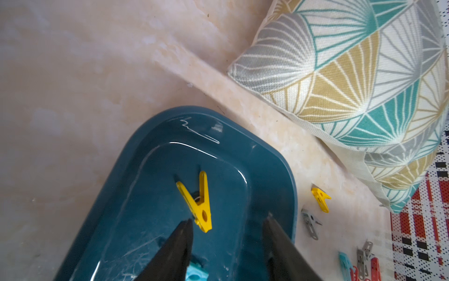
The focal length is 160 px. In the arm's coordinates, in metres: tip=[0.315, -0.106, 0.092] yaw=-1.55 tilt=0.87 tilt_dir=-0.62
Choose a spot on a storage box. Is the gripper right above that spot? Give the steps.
Storage box: pixel (267, 158)
Going straight down, the gripper lands at: (182, 206)
Error right in the image ≈ 0.069 m
Error up in the image ≈ 0.044 m
Image right, in the arm's axes = (cos(yaw), sin(yaw)) = (cos(-1.55), sin(-1.55)) = (0.021, -1.000)
Image up, in the arm's axes = (-sin(yaw), cos(yaw)) = (1.000, 0.021)
Move = error right × image right + error up × image up = 0.069 × (0.021, -1.000) + 0.044 × (1.000, 0.021) = (0.045, -0.068) m
New position = tip + move = (0.315, -0.106) + (0.045, -0.068) = (0.360, -0.174) m
Length of the move = √(0.045² + (-0.068)²) = 0.082 m
Lined up (within 0.02 m)? 0.082 ≥ 0.02, so no
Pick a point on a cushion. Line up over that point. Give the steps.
Cushion: pixel (352, 72)
Going straight down, the gripper lands at: (182, 206)
Error right in the image ≈ 0.107 m
Error up in the image ≈ 0.112 m
Image right, in the arm's axes = (cos(yaw), sin(yaw)) = (cos(-1.55), sin(-1.55)) = (0.021, -1.000)
Image up, in the arm's axes = (-sin(yaw), cos(yaw)) = (1.000, 0.021)
Move = error right × image right + error up × image up = 0.107 × (0.021, -1.000) + 0.112 × (1.000, 0.021) = (0.114, -0.105) m
New position = tip + move = (0.315, -0.106) + (0.114, -0.105) = (0.429, -0.211) m
Length of the move = √(0.114² + (-0.105)²) = 0.155 m
Lined up before the move (within 0.02 m)? 0.155 ≥ 0.02, so no
